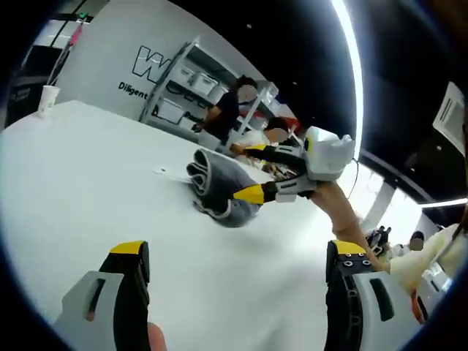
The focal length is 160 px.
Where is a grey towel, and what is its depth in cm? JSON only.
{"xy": [216, 177], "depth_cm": 27.9}
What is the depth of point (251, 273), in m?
0.182
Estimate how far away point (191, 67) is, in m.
2.000
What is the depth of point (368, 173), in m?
4.169
